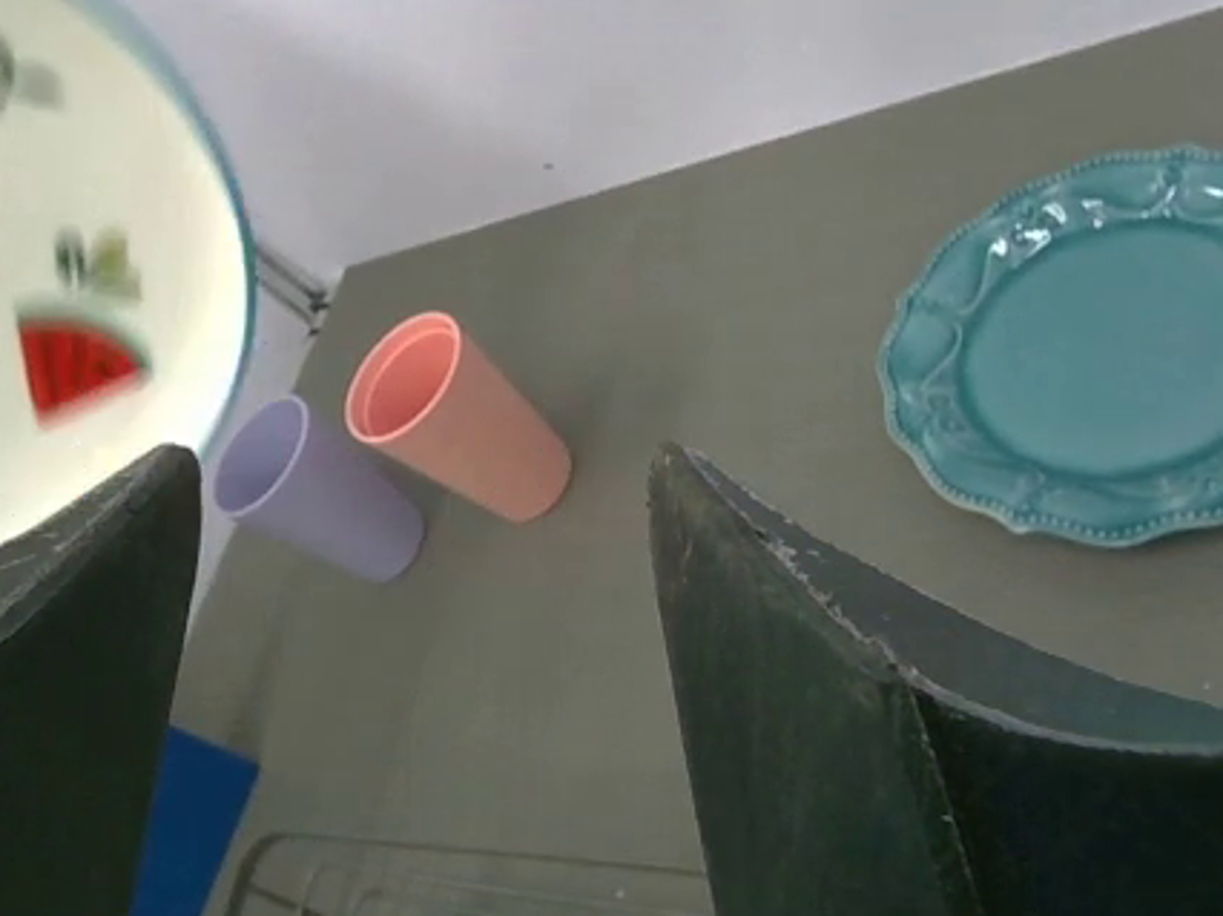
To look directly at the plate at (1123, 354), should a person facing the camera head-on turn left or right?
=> Left.
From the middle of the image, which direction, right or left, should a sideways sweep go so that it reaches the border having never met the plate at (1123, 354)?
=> Left.
